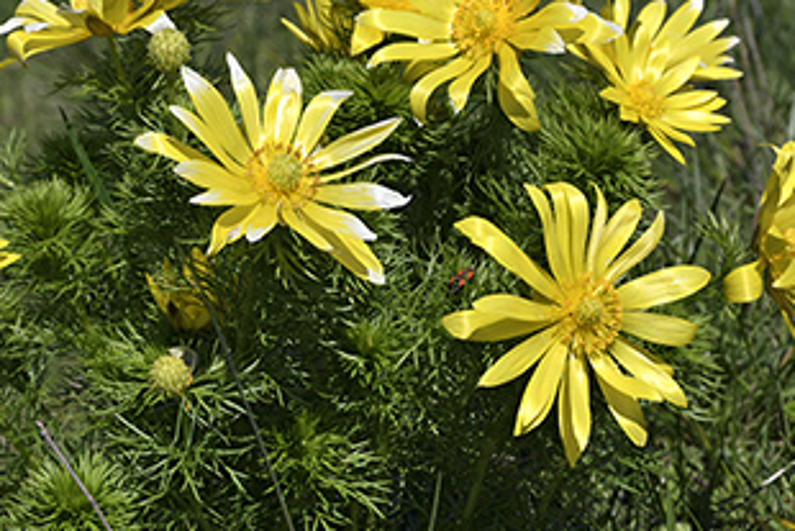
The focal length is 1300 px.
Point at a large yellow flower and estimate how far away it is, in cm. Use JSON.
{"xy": [580, 316], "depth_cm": 28.8}
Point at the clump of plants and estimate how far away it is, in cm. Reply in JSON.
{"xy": [260, 319], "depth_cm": 32.4}
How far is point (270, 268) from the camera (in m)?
0.31
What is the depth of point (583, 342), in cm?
29.1
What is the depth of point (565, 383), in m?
0.29
